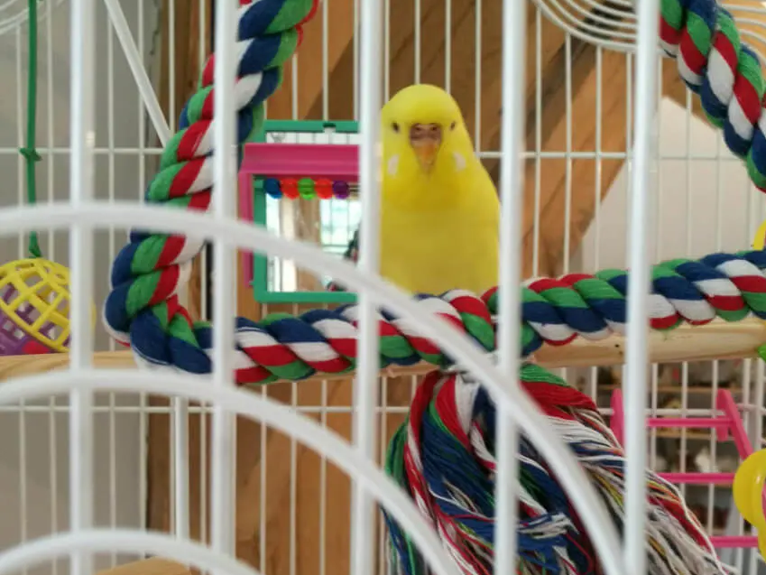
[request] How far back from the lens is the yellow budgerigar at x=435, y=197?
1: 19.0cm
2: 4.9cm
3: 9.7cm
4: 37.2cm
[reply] 4: 37.2cm
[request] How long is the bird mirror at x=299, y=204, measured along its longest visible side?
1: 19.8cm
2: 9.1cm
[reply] 2: 9.1cm
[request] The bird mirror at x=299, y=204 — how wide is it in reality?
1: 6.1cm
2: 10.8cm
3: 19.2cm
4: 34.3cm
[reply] 1: 6.1cm
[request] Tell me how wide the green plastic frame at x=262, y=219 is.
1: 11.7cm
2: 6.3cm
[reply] 2: 6.3cm
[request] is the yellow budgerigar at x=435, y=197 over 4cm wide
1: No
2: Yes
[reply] 2: Yes
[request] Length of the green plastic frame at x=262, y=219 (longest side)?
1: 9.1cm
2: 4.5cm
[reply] 1: 9.1cm
